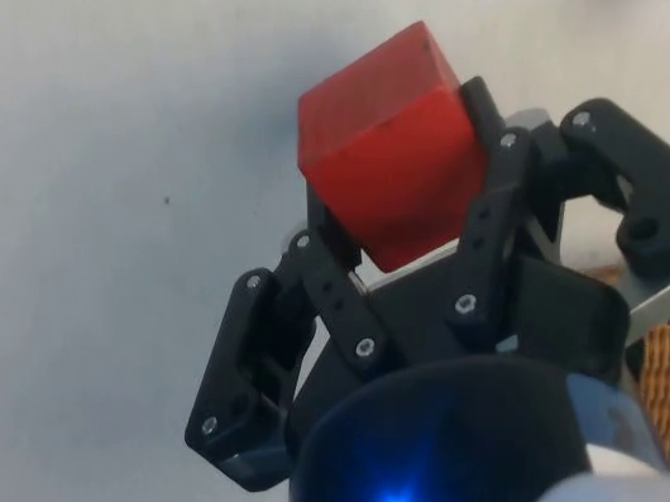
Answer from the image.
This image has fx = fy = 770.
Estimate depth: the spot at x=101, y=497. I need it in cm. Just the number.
49.4

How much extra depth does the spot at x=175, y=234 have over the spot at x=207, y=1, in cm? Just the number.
6.5

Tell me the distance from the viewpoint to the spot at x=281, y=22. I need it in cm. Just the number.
32.0

